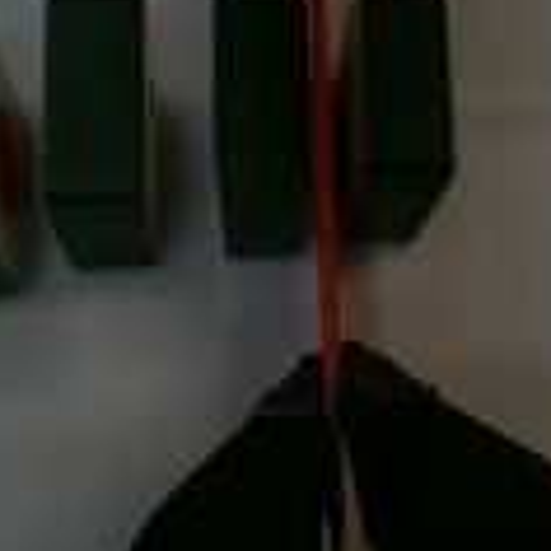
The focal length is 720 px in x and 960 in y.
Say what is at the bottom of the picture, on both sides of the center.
The gripper's dark jaws
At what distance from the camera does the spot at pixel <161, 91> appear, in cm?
around 18.1 centimeters
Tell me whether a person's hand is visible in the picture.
No, there isn't one.
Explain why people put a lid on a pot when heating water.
A lid traps heat, so the water boils sooner.
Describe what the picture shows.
A dim, blurry view of dark gripper jaws by a thin red strip, with several dark green box-like objects standing on a pale surface.
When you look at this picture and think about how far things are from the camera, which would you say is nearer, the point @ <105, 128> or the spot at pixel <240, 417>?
the point @ <105, 128>
